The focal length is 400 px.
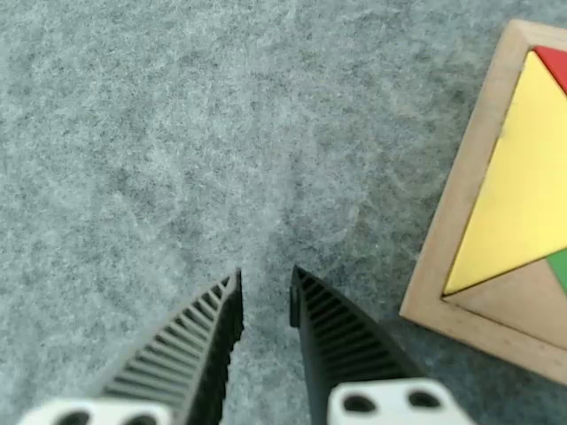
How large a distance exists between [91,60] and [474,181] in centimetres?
16.8

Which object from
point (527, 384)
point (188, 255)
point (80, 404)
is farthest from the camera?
point (188, 255)

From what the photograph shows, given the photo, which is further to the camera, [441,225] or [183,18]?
[183,18]

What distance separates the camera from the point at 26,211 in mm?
173

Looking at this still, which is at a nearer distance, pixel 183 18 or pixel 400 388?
pixel 400 388

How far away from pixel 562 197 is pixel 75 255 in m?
0.179

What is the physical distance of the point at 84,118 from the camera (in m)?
0.177

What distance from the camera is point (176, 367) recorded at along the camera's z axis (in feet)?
0.275

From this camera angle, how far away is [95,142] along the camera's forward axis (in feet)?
0.568

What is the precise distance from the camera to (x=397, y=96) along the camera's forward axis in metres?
0.153

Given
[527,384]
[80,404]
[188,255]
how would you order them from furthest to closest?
[188,255], [527,384], [80,404]

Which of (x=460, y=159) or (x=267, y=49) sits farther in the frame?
(x=267, y=49)

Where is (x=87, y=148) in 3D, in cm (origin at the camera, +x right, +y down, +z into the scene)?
(-8.4, -2.8, 17.3)

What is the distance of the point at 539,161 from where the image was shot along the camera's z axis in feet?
0.435

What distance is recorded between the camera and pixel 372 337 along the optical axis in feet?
0.306

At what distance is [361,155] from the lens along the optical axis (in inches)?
5.95

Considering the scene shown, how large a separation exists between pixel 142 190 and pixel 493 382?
146 millimetres

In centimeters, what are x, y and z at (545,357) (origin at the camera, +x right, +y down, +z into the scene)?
(7.9, 4.3, 12.0)

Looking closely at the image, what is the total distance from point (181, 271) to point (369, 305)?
0.237 ft

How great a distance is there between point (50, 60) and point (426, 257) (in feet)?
0.607

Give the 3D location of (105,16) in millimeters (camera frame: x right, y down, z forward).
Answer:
(-81, -91, 185)

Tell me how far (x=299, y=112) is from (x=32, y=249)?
0.125m

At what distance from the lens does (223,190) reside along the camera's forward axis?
0.159 metres
